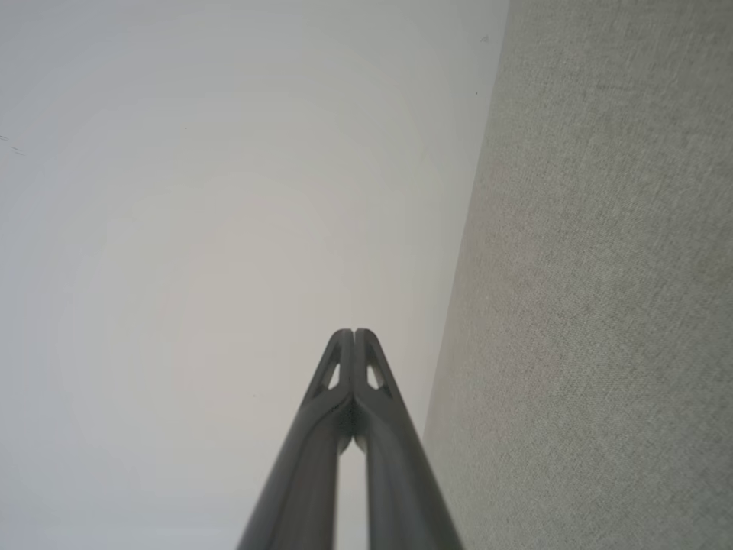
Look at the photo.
more distant of the spot at column 201, row 344 / the spot at column 376, row 88: spot at column 201, row 344
depth at the spot at column 190, row 473 (centimeters): 91
closer one (the spot at column 434, row 268, the spot at column 580, row 116): spot at column 580, row 116
distance camera to the spot at column 670, row 451 (centimeters): 15
distance the spot at column 580, row 116 to the spot at column 190, row 473 (centimeters): 107
viewer distance to the spot at column 552, row 274 (centimeters): 22
